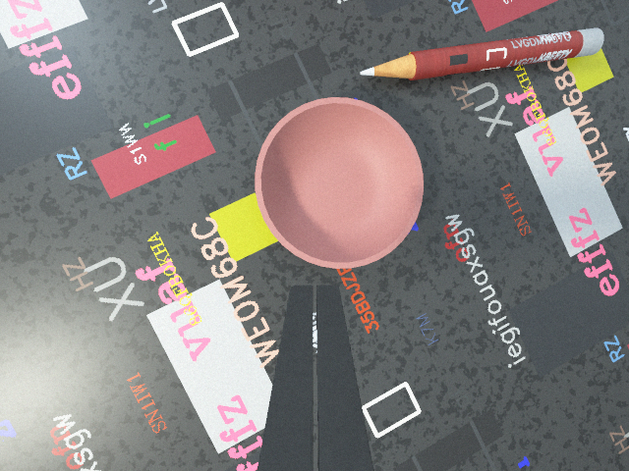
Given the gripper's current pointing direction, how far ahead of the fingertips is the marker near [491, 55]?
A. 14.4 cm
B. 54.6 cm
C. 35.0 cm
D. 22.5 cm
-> A
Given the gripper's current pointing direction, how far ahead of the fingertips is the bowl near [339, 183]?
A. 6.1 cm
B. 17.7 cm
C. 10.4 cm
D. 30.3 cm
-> C
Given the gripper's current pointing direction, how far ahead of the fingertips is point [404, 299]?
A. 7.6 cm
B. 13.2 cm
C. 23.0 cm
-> A
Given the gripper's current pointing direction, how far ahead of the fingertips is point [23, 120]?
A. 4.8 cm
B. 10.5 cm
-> B
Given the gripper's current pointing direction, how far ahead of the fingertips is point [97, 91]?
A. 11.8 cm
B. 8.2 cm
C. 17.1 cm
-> A
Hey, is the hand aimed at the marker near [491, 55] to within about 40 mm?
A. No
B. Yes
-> A
